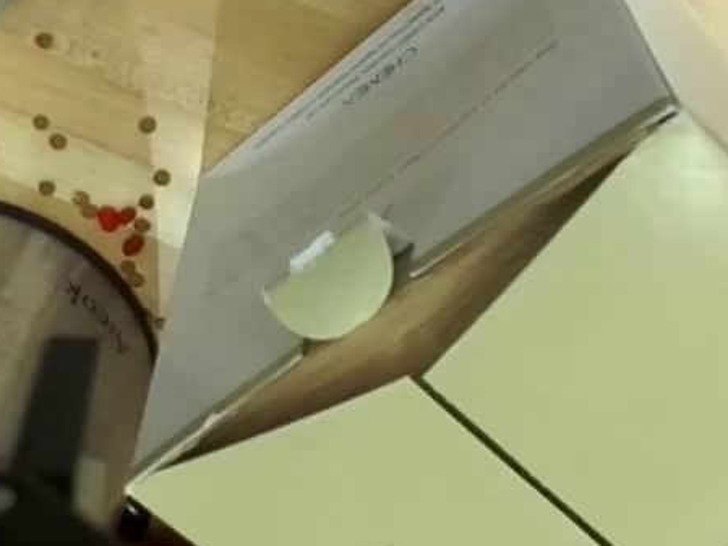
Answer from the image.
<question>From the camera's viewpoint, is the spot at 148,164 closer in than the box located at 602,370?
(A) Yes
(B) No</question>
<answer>(B) No</answer>
